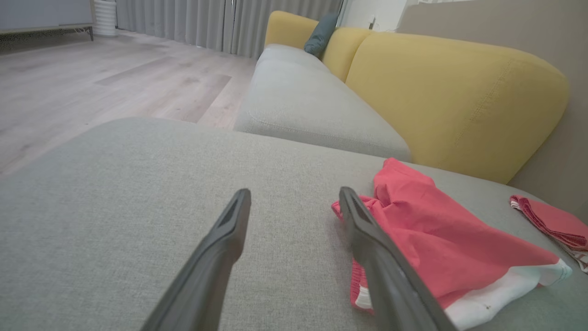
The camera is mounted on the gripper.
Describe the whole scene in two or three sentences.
A gripper reaches over a grey sofa seat where a crumpled pinkish-red and white cloth lies, with more reddish cloth at the right edge. The sofa has yellow back cushions and a dark teal pillow farther along. Behind it are a light wood-look floor and grey curtains.
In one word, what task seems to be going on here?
Folding
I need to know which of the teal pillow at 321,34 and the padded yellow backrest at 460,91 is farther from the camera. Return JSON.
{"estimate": "teal pillow"}
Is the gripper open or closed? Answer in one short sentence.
The gripper is open.
